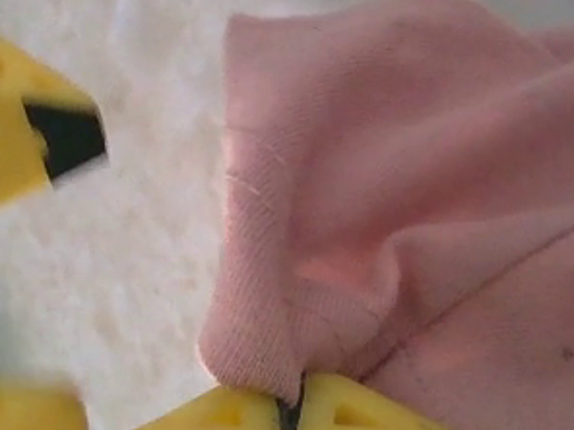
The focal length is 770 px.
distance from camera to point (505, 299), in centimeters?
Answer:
about 11.6 cm
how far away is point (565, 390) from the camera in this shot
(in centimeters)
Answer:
about 12.0 cm
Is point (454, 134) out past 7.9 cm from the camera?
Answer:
yep
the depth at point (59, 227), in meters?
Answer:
about 0.418 m
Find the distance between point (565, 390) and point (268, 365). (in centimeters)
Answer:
about 5.7 cm
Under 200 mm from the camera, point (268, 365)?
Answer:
yep
